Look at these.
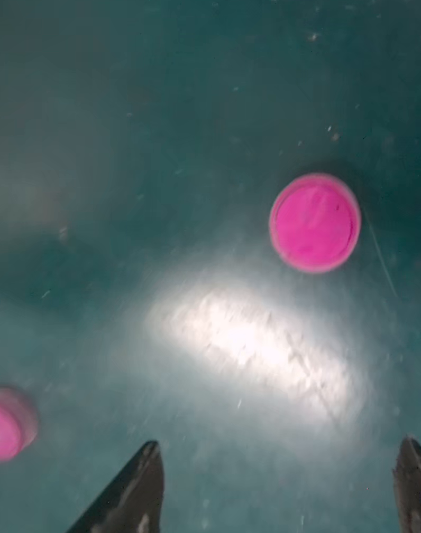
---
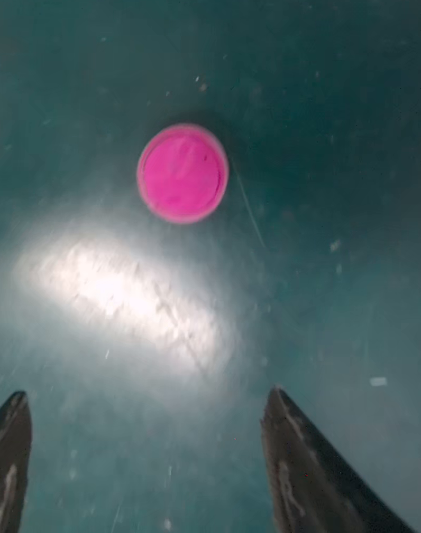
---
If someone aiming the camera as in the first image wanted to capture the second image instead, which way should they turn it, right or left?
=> right
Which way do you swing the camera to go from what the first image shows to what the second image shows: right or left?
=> right
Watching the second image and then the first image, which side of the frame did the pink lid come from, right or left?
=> left
